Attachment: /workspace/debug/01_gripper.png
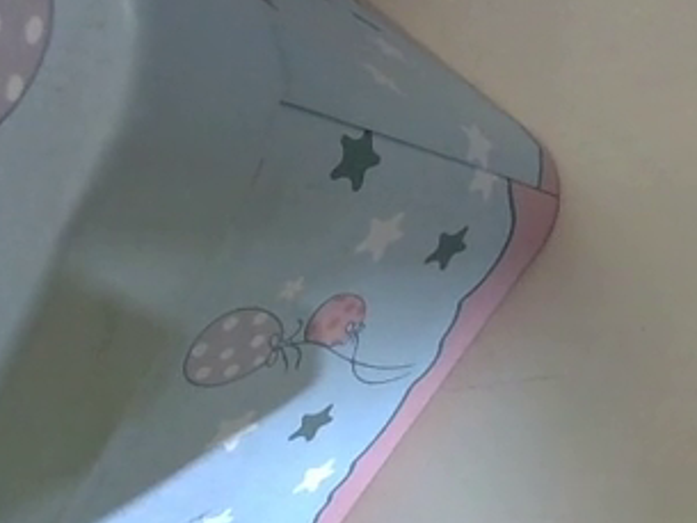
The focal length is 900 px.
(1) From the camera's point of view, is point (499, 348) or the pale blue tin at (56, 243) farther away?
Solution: point (499, 348)
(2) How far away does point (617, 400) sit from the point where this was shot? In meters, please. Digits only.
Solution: 0.121
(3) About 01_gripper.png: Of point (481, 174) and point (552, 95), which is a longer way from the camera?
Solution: point (552, 95)
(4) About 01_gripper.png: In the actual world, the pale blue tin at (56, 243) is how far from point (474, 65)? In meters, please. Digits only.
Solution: 0.084
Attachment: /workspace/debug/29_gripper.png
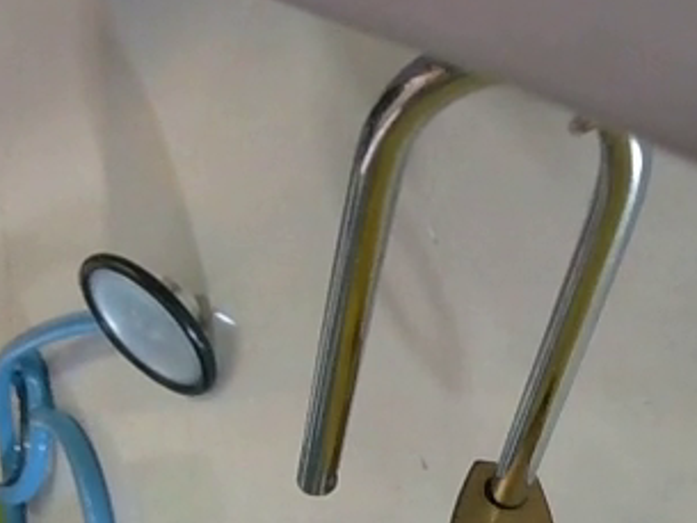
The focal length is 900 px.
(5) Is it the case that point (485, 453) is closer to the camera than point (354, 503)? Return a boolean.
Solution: True
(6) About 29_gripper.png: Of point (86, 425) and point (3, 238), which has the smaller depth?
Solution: point (86, 425)
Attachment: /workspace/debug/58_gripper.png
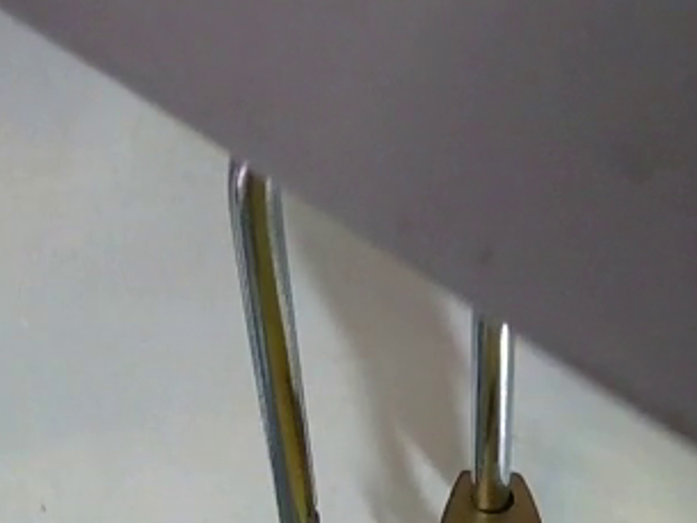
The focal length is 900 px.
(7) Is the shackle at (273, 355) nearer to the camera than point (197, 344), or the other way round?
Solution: shackle at (273, 355)
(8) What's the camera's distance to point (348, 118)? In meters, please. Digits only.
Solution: 0.130
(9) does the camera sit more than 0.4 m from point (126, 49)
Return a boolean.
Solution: False
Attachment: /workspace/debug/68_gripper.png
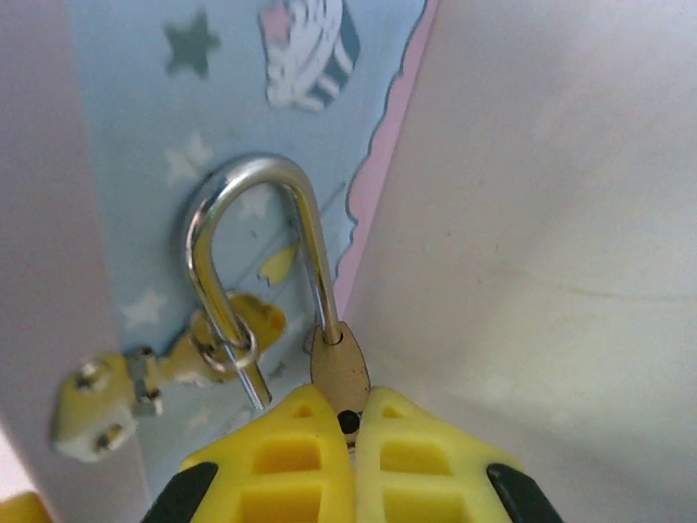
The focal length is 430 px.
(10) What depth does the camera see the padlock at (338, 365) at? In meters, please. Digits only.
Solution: 0.102
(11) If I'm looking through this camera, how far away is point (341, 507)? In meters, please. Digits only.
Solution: 0.054
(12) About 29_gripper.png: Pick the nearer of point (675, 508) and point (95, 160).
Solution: point (675, 508)
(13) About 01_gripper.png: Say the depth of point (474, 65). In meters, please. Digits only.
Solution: 0.142
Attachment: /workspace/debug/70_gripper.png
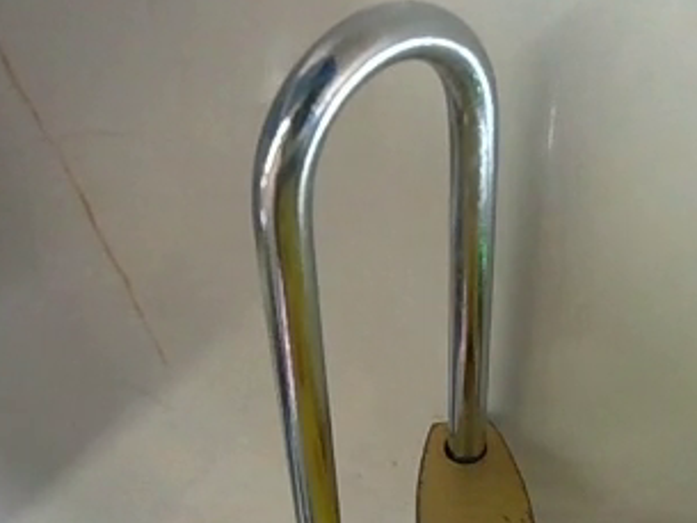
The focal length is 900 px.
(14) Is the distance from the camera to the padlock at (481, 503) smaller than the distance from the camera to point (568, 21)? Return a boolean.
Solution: False
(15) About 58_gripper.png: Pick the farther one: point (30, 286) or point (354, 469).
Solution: point (30, 286)
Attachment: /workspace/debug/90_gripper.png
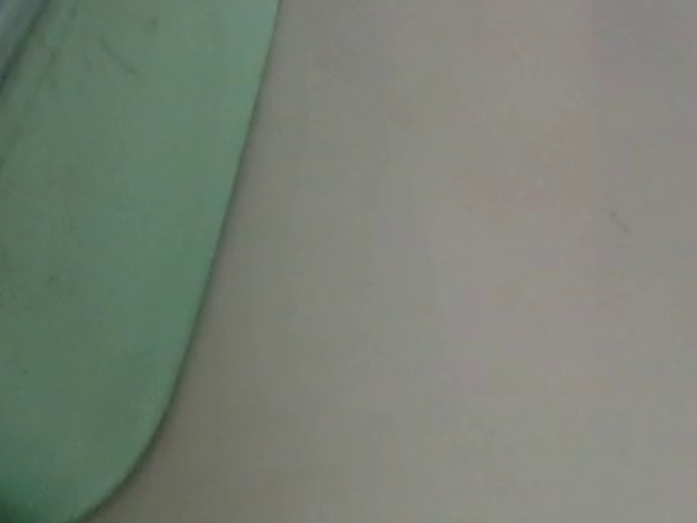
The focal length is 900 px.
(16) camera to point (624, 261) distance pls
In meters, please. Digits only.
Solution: 0.198
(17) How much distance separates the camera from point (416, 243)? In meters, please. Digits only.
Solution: 0.215
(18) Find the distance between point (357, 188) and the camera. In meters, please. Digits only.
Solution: 0.230
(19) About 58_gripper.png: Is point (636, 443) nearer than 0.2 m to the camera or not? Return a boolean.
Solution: True
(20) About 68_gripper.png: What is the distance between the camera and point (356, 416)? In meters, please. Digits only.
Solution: 0.080
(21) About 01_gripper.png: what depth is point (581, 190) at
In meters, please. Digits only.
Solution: 0.128
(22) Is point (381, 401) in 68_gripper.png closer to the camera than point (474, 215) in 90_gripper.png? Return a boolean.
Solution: True
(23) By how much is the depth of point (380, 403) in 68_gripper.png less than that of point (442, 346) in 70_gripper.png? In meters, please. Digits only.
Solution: 0.021
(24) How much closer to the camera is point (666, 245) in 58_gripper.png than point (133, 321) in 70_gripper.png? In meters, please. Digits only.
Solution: 0.038
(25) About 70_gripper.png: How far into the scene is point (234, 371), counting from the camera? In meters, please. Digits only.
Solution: 0.129
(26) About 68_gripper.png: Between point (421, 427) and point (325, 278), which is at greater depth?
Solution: point (325, 278)
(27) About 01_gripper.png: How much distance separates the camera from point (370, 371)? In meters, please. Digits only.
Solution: 0.119
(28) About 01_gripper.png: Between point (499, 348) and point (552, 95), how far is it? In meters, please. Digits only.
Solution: 0.039
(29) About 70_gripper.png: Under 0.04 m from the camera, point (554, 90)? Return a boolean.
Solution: False
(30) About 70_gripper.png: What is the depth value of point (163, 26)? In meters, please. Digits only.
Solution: 0.101
